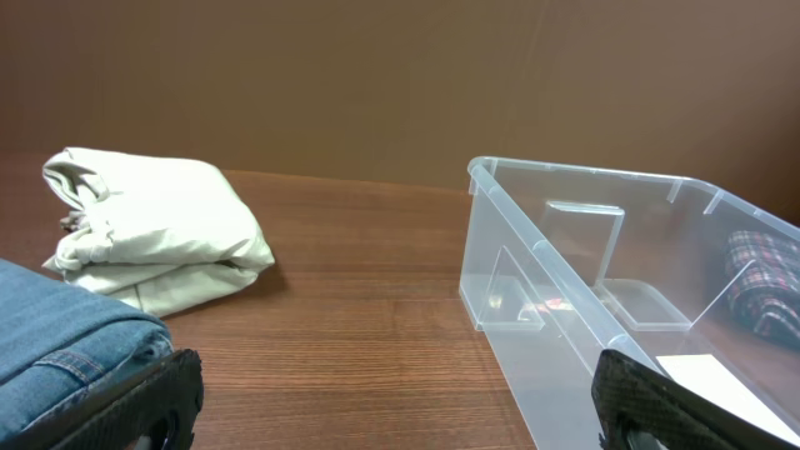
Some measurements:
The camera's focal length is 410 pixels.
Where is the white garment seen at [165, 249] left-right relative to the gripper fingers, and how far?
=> Left 7.2 in.
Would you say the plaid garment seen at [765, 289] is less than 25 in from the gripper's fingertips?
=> Yes.
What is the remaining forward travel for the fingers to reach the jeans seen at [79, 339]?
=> About 4.2 in.
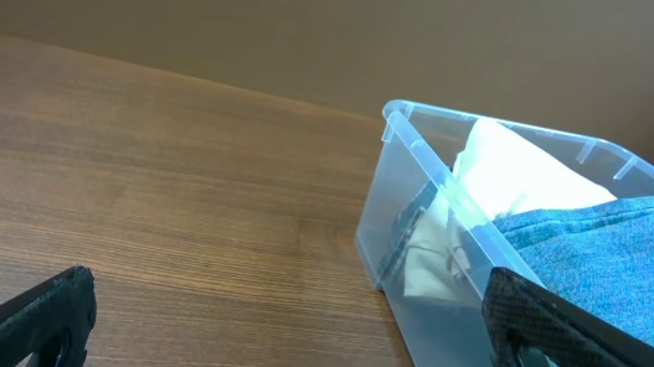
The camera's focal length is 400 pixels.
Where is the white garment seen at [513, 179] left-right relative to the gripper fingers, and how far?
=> Right 6.0 in.
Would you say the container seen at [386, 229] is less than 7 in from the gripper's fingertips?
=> No.
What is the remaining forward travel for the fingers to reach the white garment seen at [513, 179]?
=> About 6.6 in.
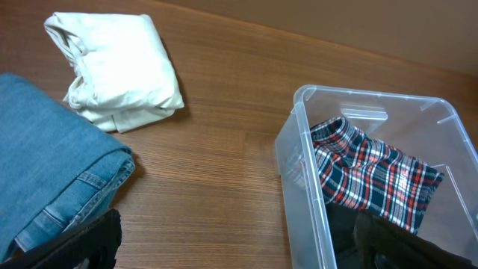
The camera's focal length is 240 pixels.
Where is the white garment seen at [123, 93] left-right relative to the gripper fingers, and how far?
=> Left 6.3 in.
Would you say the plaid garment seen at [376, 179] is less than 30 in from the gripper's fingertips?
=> Yes.
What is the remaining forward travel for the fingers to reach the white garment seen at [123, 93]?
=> About 10.0 in.
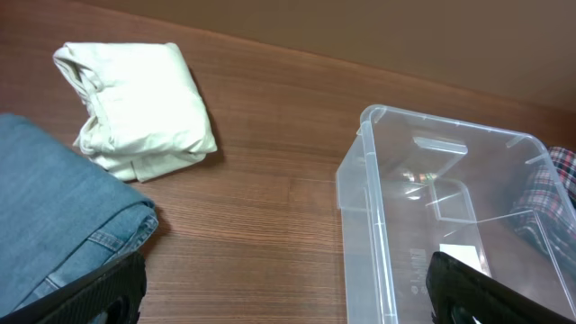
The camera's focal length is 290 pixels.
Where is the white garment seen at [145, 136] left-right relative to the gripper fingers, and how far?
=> Left 6.6 in.
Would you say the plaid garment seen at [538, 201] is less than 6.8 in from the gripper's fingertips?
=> No.
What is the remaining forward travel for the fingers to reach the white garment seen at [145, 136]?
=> About 9.8 in.
